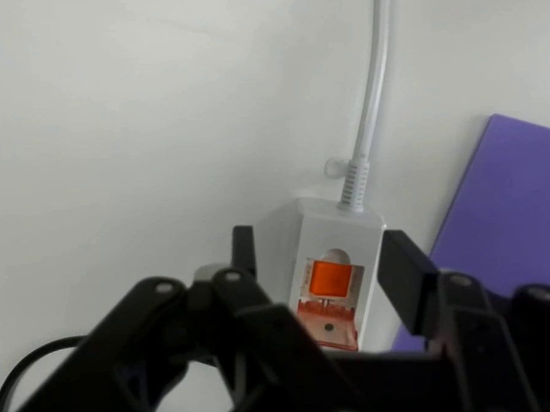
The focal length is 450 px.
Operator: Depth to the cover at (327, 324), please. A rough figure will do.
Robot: Roughly 256 millimetres
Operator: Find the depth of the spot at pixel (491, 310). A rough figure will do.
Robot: Roughly 112 millimetres
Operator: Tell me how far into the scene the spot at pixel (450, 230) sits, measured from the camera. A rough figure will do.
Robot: Roughly 286 millimetres
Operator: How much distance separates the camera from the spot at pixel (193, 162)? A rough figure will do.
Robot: Roughly 280 millimetres
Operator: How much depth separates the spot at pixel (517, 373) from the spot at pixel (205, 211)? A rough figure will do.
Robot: Roughly 202 millimetres
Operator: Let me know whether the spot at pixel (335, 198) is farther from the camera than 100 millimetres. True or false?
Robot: True
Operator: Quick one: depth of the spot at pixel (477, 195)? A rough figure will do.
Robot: Roughly 280 millimetres
